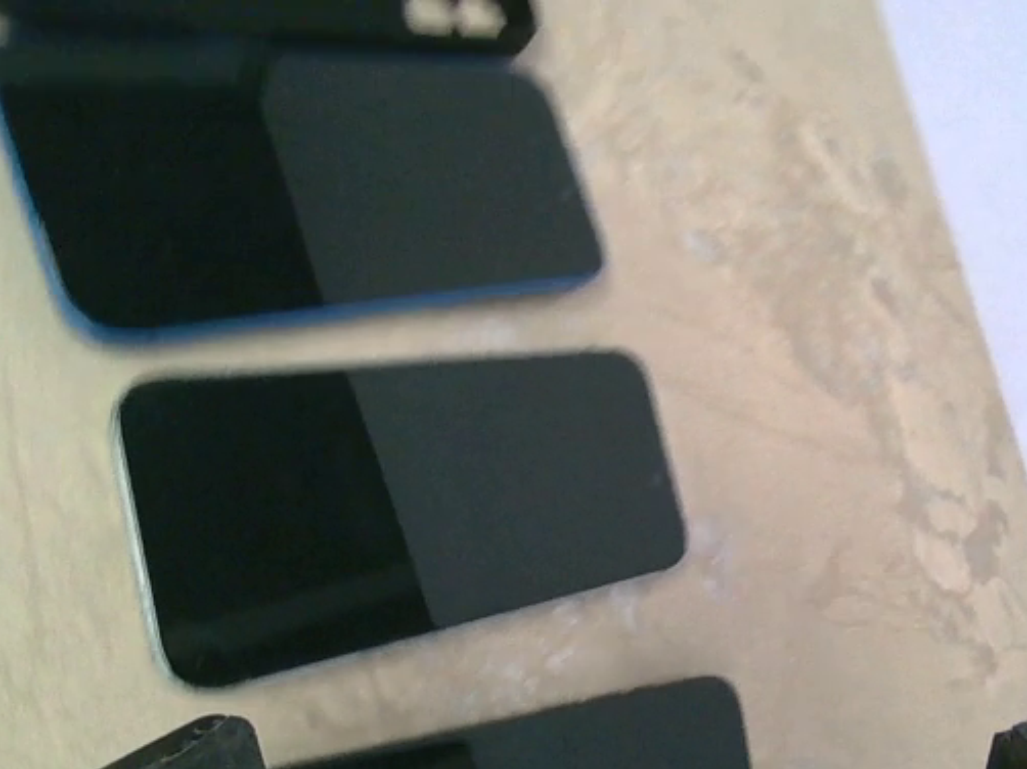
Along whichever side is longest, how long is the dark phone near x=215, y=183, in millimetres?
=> 143 mm
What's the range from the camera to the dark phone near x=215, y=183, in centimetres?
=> 18.7 cm
